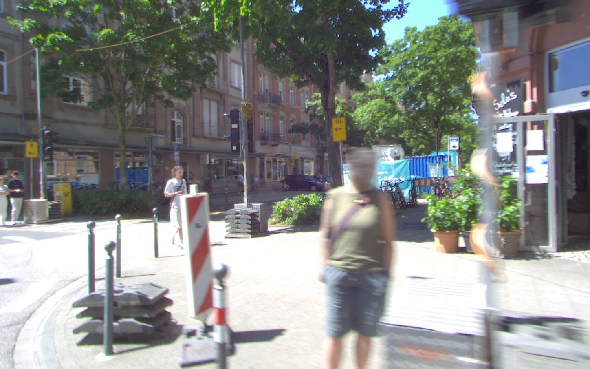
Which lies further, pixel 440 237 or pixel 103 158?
pixel 103 158

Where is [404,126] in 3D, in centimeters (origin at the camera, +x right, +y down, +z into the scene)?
(937, -478, 3386)

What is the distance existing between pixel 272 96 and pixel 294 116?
4.50 metres

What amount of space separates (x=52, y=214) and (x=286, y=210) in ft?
29.2

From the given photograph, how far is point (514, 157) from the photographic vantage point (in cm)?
626

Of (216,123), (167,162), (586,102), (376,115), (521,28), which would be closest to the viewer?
(521,28)

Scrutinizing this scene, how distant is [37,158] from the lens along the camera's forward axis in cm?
1938

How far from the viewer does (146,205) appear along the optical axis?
17855mm

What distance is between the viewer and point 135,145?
22.9 meters

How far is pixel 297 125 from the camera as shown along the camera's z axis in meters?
43.8

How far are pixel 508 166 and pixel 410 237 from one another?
2.55 m

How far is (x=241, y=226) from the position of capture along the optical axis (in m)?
10.3

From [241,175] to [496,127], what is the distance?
25.5 meters

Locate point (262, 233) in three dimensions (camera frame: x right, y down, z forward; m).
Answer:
(-0.86, 1.24, 10.65)

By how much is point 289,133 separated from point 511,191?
36.1 meters

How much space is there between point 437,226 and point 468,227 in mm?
527

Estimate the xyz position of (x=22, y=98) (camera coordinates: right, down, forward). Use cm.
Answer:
(-1270, -388, 1888)

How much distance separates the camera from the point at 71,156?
823 inches

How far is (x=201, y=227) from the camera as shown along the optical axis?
153 inches

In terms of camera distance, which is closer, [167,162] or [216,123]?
[167,162]

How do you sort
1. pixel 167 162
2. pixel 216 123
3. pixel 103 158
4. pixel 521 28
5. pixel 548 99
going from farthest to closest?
pixel 216 123
pixel 167 162
pixel 103 158
pixel 548 99
pixel 521 28

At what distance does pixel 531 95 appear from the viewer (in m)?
6.33

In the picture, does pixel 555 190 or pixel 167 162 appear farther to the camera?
pixel 167 162
